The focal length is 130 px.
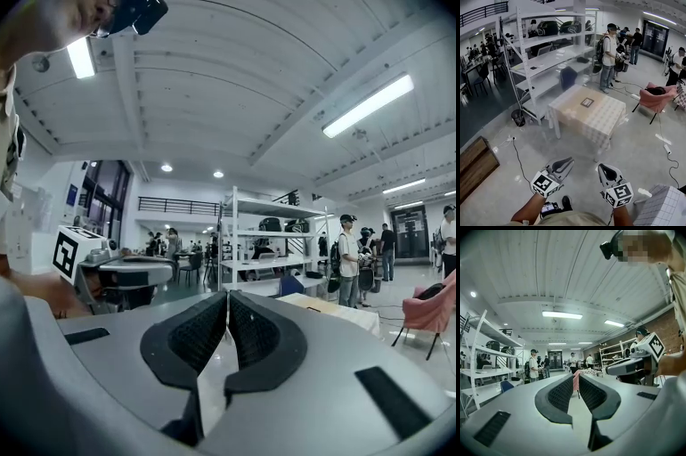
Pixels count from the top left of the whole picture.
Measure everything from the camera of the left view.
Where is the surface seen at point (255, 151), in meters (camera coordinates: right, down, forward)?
(0.498, -1.391, 2.236)

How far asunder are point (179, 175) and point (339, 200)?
7470mm

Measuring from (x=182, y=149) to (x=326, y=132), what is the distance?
2.17 meters

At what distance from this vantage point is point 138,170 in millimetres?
5989

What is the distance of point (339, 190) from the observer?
3473mm

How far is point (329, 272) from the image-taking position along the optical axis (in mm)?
2186

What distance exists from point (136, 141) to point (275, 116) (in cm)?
198.6

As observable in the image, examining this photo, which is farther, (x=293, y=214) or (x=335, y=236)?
(x=335, y=236)

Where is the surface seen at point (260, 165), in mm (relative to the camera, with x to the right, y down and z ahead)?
(659, -1270, 2532)

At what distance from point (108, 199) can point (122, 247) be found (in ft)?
7.81

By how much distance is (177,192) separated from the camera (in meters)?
7.48

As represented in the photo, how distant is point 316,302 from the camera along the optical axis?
0.97 meters

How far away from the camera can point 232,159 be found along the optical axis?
7.714 feet

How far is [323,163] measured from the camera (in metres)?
2.33

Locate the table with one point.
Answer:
(341,314)

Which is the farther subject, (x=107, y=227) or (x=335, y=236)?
(x=335, y=236)

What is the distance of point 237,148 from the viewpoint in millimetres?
2158
